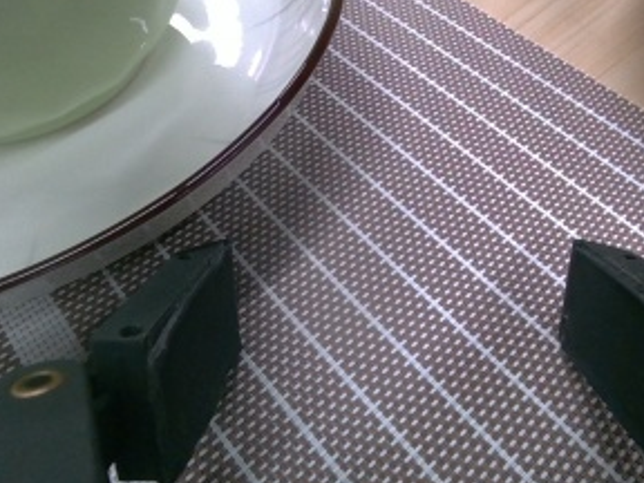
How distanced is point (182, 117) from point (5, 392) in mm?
86

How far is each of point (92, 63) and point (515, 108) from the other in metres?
0.109

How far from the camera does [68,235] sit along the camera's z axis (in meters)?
0.114

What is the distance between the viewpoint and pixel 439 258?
0.113 metres

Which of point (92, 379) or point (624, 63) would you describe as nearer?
point (92, 379)

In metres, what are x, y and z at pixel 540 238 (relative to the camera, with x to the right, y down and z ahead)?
(0.053, -0.001, 0.114)

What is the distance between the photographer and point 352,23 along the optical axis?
15.8 centimetres

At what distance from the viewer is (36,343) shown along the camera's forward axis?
10.9cm

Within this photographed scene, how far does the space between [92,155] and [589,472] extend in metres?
0.131

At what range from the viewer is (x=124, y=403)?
64 mm

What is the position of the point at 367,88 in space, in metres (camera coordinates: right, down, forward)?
(0.014, -0.045, 0.142)

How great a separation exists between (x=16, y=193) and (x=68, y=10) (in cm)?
5.1

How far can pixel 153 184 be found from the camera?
0.120m

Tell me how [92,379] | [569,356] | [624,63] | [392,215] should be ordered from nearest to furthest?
[92,379] → [569,356] → [392,215] → [624,63]

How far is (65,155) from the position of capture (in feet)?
0.410

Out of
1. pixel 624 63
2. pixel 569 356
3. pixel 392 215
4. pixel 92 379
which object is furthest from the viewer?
pixel 624 63

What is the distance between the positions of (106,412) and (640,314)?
0.246ft

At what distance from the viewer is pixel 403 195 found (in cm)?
12.3

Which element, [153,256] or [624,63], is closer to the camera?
[153,256]

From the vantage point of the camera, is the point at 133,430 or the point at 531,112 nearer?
the point at 133,430

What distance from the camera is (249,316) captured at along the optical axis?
10.9cm

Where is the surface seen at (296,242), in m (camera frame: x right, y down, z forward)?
(-0.006, 0.000, 0.117)

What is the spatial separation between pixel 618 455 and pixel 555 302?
3.2cm
